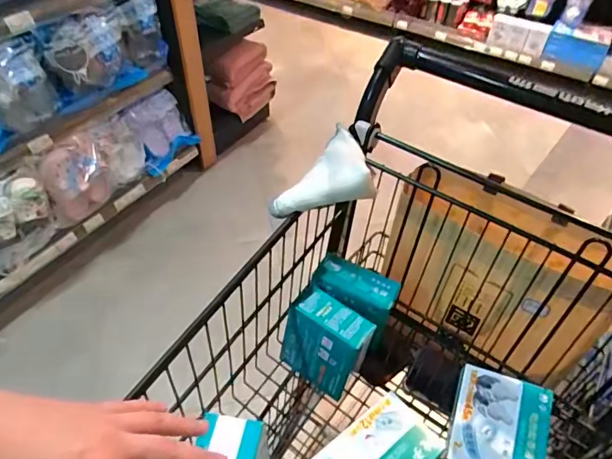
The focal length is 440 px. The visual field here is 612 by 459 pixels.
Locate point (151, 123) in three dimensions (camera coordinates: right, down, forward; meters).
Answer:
(-0.630, -0.431, 1.823)

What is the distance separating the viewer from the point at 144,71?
163.6 cm

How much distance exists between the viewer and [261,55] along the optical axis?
212.5 cm

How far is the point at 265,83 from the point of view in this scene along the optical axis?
221.5cm

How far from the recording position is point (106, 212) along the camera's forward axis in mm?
1637

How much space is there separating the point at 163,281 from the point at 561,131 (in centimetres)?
208.5

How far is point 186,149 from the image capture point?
198.9 cm

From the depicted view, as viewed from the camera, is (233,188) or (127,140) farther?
(233,188)

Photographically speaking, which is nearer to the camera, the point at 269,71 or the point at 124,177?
the point at 124,177

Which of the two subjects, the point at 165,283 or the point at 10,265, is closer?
the point at 10,265

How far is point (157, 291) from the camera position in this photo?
174.0 cm

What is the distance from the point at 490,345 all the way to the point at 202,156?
169.5 centimetres

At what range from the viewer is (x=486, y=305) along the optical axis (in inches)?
24.01

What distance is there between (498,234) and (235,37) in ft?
5.420

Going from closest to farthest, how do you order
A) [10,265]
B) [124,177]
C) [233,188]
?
[10,265], [124,177], [233,188]

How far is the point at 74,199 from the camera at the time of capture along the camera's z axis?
61.21 inches

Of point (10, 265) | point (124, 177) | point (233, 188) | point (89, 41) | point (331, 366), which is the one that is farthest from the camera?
point (233, 188)

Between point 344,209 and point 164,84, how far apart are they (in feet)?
4.397

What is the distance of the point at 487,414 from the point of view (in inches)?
20.31

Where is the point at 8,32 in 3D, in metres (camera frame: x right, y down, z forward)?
(-0.775, -0.515, 1.175)

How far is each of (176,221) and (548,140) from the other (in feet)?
6.388

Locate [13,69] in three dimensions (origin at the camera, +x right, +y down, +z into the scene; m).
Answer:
(-0.800, -0.439, 1.237)

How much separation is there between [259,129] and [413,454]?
7.185 feet
